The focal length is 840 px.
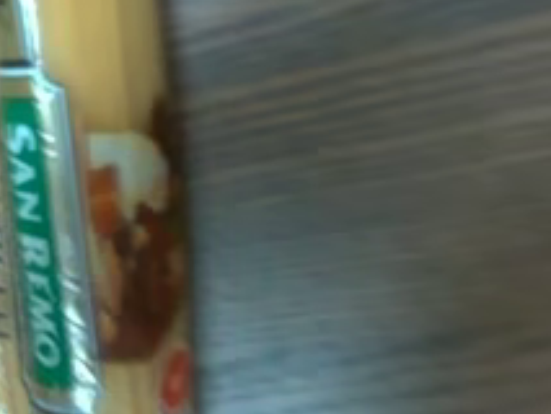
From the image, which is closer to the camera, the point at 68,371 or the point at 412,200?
the point at 68,371

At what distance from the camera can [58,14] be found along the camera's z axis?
0.167m

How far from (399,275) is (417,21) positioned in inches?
2.60

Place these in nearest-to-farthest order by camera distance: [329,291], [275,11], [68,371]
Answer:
[68,371]
[275,11]
[329,291]

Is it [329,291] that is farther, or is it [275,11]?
[329,291]

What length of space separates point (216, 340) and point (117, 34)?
0.097 metres

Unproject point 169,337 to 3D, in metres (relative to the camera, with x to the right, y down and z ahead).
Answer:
(-0.026, 0.031, 0.201)

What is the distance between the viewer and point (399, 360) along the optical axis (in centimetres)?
23.7

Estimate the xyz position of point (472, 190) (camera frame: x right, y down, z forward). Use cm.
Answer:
(4.9, -0.4, 22.4)

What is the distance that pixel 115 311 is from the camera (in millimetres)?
185

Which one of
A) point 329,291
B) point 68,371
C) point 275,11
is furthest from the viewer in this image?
point 329,291

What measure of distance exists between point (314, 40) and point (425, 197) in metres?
0.050

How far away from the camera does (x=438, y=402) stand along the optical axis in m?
0.241

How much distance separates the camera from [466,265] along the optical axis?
230 millimetres

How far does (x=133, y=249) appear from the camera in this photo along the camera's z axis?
0.186m

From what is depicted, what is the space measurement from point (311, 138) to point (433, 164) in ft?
0.103

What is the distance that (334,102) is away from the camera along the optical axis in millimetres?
217

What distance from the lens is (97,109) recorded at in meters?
0.174

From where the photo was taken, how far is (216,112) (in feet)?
0.713

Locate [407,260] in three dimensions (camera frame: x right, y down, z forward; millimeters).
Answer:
(34, 14, 229)

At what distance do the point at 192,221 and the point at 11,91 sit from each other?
70mm

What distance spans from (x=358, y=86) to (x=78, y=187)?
3.10 inches

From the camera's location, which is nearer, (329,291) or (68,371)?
(68,371)
